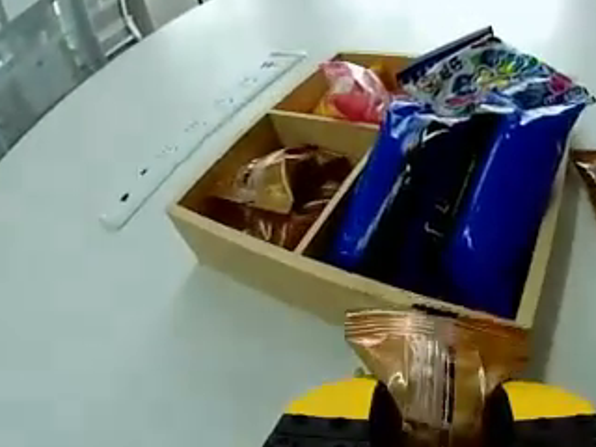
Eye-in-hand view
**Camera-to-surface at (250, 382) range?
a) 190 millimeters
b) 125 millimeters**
a)

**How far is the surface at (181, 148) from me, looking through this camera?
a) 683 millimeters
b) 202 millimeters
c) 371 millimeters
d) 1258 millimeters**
c)

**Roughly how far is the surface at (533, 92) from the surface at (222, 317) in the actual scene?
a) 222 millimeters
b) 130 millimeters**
a)

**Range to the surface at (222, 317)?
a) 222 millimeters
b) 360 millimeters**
a)

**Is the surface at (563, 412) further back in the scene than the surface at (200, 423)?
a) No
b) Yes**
a)

